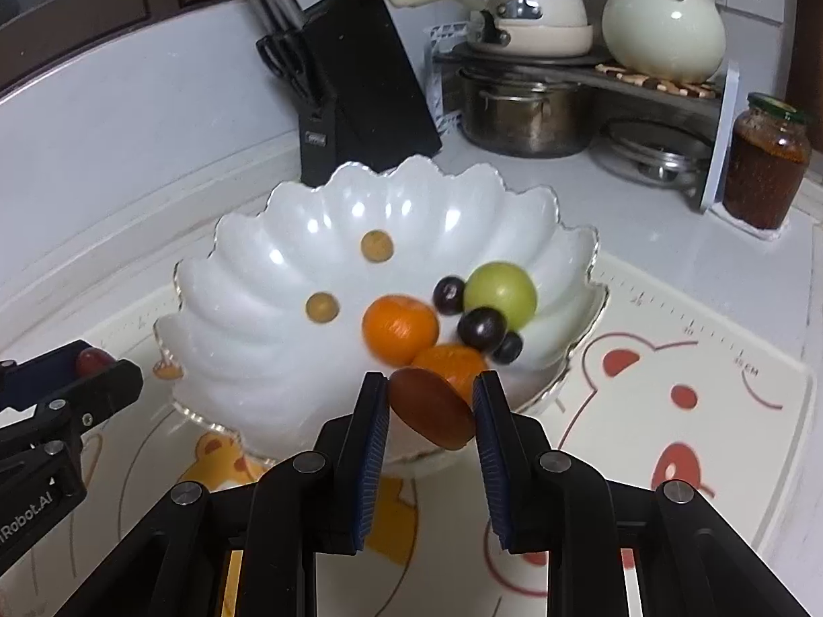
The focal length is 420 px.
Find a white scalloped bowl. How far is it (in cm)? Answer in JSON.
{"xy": [268, 375], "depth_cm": 25.5}
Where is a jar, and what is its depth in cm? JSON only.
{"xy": [772, 150], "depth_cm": 30.6}
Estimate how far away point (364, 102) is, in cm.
41.7
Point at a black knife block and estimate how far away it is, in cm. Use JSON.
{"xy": [373, 117], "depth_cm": 43.4}
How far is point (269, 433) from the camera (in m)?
0.198
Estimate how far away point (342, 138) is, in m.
0.420
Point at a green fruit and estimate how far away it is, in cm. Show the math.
Pixel: (503, 287)
Opposite edges: (469, 278), (537, 307)
Span in the image = √((537 - 469)² + (307 - 278)²) = 74 px
Actual span ≈ 4.7 cm
Distance = focal length · actual span / span in the image = 420 · 4.7 / 74 = 26.7 cm
